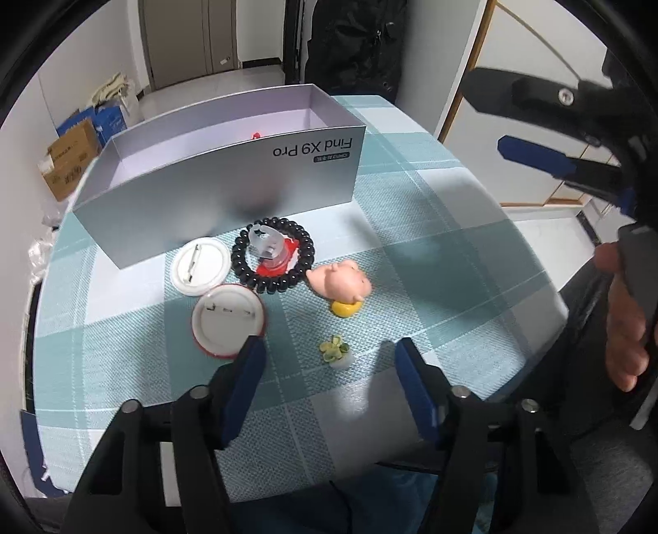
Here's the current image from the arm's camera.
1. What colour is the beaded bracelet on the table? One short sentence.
The beaded bracelet is black.
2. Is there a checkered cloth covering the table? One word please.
Yes
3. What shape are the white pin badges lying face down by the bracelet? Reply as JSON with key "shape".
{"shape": "round"}
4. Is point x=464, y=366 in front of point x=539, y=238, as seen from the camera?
Yes.
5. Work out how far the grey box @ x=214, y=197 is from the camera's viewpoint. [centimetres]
12.8 centimetres.
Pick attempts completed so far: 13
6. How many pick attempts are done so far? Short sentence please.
13 pick attempts are done so far.
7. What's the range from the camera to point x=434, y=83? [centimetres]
33.1 centimetres.
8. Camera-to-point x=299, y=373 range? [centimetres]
11.7 centimetres.
